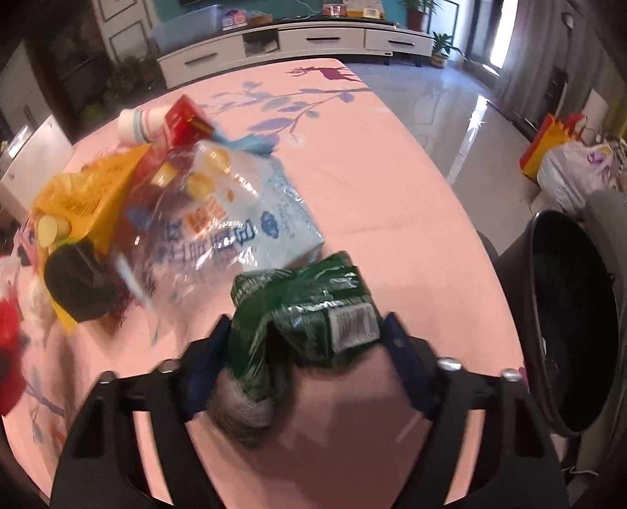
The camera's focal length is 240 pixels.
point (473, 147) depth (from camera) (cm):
88.5
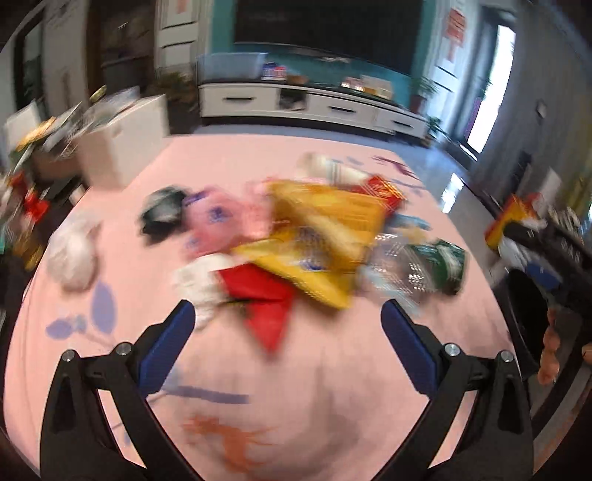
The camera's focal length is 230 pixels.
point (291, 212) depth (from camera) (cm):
20.7
